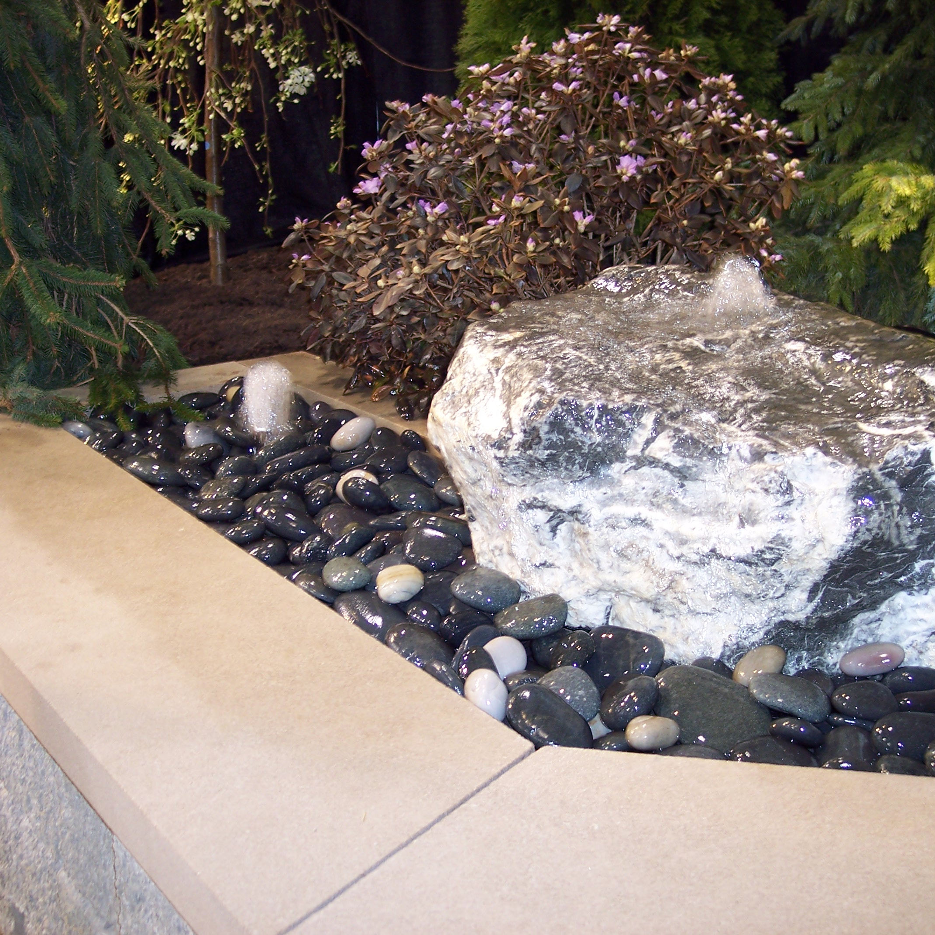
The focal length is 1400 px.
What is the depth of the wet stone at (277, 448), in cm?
253.6
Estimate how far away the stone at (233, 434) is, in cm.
291.4
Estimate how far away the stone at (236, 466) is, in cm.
245.2
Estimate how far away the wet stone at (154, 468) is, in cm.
283.0
